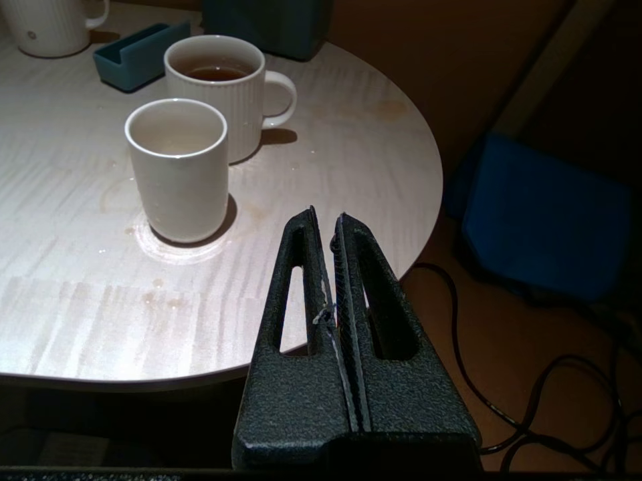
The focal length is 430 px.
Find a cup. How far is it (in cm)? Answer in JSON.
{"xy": [202, 57], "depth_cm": 41.2}
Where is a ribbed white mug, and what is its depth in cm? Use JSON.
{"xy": [50, 24], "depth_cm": 51.9}
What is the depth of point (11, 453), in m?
0.591
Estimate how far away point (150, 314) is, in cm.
32.8
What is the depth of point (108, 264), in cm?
35.5
